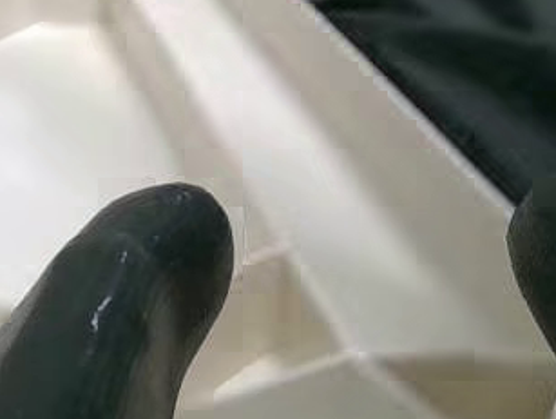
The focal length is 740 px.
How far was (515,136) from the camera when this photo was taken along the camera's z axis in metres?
0.260

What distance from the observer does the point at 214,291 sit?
0.096 metres

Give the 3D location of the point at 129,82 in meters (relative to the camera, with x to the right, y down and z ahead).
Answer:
(-0.051, -0.044, 0.257)

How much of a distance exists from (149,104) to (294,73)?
5.4 cm

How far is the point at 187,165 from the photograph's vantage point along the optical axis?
0.710 feet

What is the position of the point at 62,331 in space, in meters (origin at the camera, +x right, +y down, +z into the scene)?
(-0.018, 0.010, 0.065)

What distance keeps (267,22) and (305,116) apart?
5.7 cm

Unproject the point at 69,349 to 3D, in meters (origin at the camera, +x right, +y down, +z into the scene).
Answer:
(-0.017, 0.012, 0.063)

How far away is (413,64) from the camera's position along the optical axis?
11.51 inches

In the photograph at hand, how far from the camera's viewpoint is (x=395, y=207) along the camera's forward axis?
206 mm

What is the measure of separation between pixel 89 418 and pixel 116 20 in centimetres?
24.1

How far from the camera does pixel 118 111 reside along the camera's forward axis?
0.797ft

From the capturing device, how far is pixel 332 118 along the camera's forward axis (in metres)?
0.241

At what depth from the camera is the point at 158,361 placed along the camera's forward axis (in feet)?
0.241

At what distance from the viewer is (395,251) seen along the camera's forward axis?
0.195m

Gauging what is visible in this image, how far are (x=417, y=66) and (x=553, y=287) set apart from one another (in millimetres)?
216
